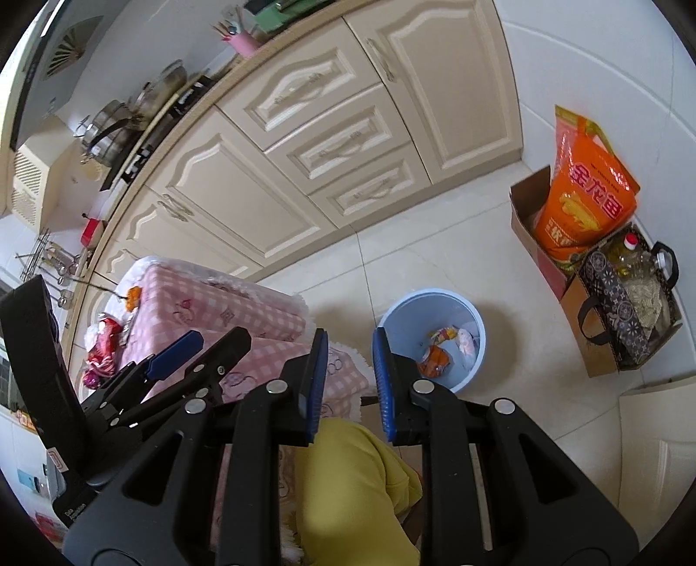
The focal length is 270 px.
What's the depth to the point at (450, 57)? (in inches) Approximately 20.8 inches.
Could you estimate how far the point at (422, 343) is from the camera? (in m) Approximately 0.750 metres.
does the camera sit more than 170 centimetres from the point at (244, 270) No.
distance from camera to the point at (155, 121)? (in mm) Approximately 634 millimetres.
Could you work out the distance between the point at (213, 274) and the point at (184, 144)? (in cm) Approximately 50.3 centimetres.
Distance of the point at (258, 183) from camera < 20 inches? No.
